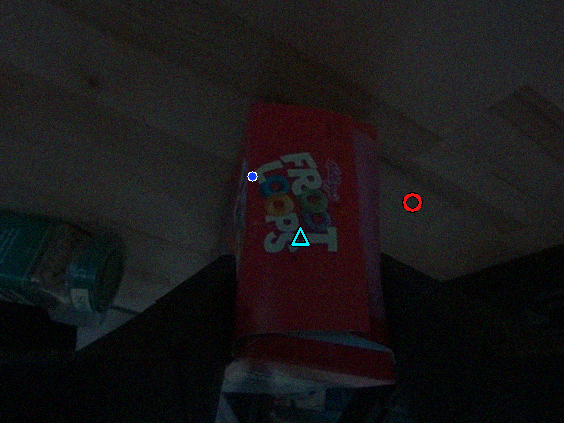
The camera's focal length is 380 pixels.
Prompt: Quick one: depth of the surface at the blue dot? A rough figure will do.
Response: Estimated at 10 cm.

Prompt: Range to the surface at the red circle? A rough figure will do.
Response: Estimated at 16 cm.

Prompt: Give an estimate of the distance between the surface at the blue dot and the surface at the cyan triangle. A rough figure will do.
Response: roughly 2 cm

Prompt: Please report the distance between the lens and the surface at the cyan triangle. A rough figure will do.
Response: Approximately 9 cm.

